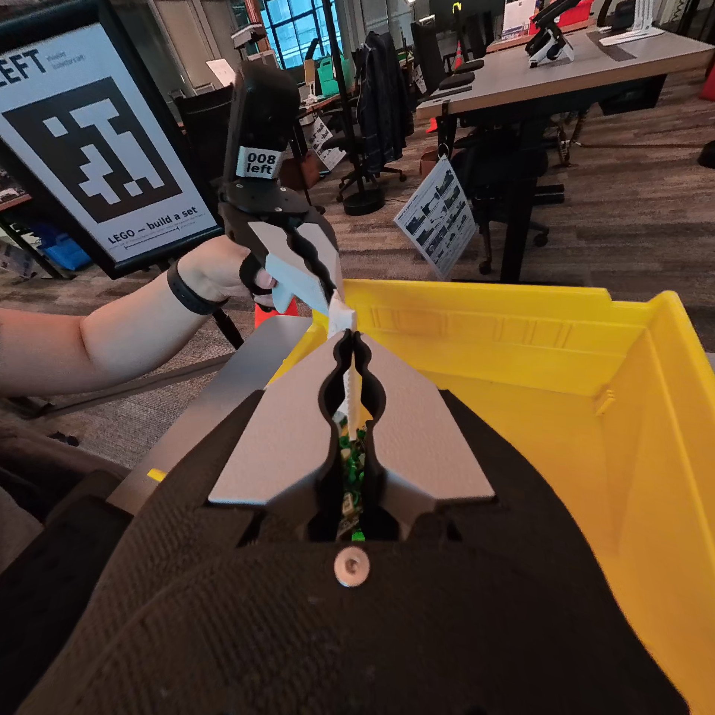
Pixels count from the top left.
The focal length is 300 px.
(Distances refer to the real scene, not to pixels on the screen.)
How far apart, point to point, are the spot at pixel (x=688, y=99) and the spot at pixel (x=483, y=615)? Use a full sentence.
distance from the spot at pixel (x=688, y=99) to the spot at pixel (x=483, y=615) is roughly 4795mm

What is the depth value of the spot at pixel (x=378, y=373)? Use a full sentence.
In this image, the depth of the spot at pixel (x=378, y=373) is roughly 102mm.

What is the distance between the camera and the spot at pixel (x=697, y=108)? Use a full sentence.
Relative to the camera, the spot at pixel (x=697, y=108) sits at a depth of 2591mm.

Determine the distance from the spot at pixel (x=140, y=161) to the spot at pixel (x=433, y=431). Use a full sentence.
The distance of the spot at pixel (x=140, y=161) from the spot at pixel (x=433, y=431) is about 624mm.

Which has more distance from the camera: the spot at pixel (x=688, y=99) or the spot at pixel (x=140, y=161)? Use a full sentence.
For the spot at pixel (x=140, y=161) versus the spot at pixel (x=688, y=99), the deeper object is the spot at pixel (x=688, y=99).

